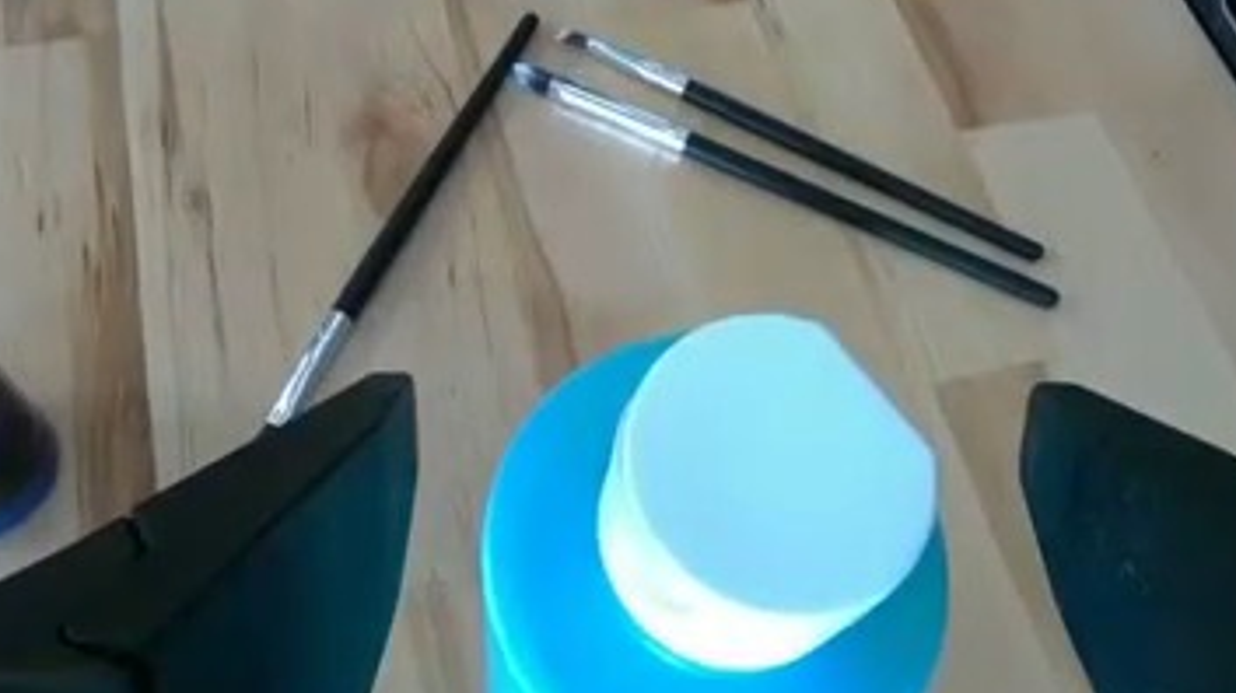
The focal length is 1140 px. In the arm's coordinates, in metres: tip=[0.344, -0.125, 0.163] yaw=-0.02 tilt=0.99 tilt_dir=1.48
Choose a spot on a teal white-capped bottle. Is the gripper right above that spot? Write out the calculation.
Teal white-capped bottle: pixel (719, 558)
Where the gripper would land: (728, 453)
Error right in the picture ≈ -0.004 m
Error up in the picture ≈ -0.015 m
Picture right, in the arm's axes = (cos(yaw), sin(yaw)) = (cos(-0.02), sin(-0.02)) = (1.000, -0.020)
Picture up, in the arm's axes = (-sin(yaw), cos(yaw)) = (0.020, 1.000)
Move = error right * picture right + error up * picture up = -0.004 * (1.000, -0.020) + (-0.015) * (0.020, 1.000) = (-0.004, -0.015) m
Goal = tip + move = (0.344, -0.125) + (-0.004, -0.015) = (0.340, -0.140) m
Length of the move = sqrt((-0.004)^2 + (-0.015)^2) = 0.016 m
Lined up (within 0.02 m)? 0.016 < 0.02, so yes
